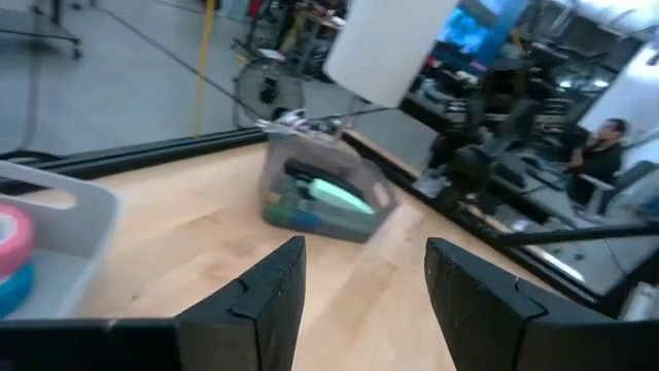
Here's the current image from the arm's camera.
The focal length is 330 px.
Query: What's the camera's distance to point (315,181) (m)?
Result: Approx. 0.490m.
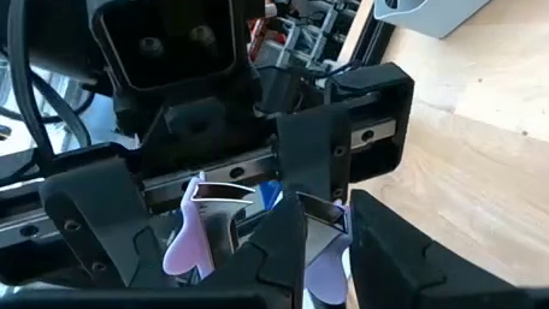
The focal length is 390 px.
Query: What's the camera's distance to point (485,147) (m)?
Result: Approx. 0.336m.
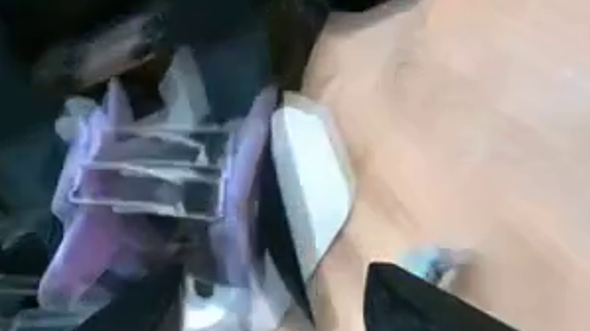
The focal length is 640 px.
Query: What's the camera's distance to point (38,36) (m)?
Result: Approx. 0.121m.
